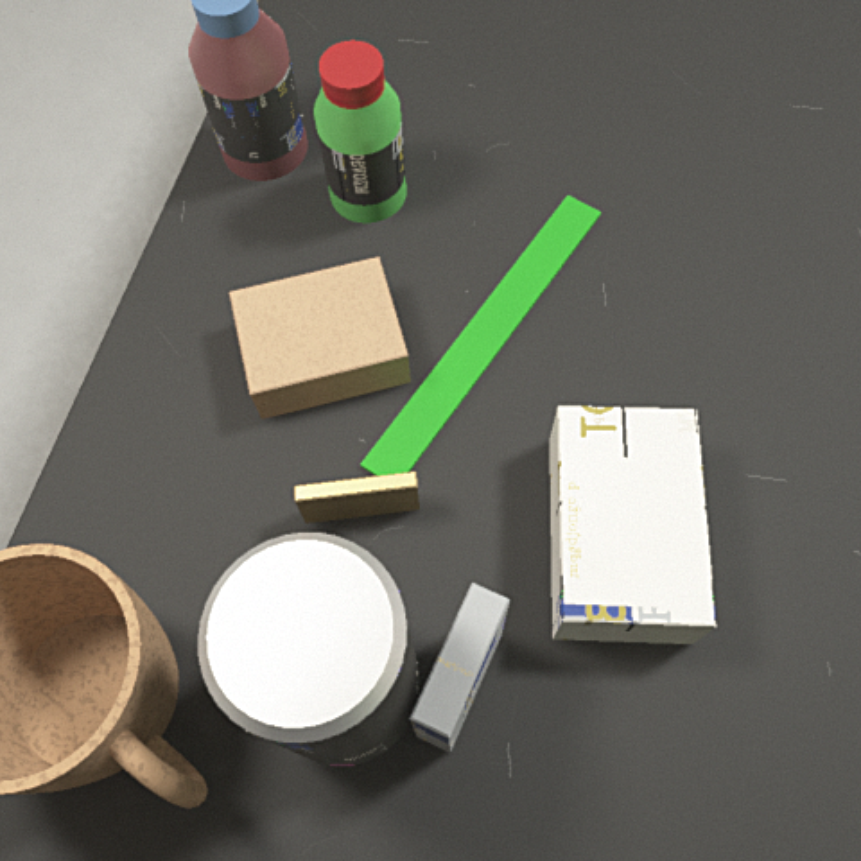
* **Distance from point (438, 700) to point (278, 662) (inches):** 2.8
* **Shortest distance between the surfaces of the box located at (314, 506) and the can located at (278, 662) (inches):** 1.7
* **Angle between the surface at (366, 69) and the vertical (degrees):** 89
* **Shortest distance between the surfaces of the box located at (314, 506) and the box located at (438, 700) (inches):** 2.3
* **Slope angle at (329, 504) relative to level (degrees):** 89
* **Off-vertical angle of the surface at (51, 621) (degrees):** 11
